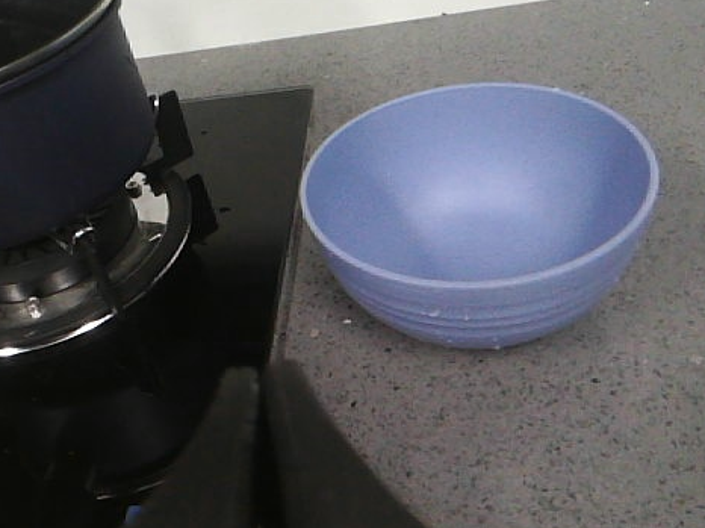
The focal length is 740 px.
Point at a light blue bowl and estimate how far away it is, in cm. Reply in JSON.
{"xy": [478, 214], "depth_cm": 39.5}
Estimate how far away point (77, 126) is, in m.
0.350
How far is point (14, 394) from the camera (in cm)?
37.1
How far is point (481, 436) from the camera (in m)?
0.305
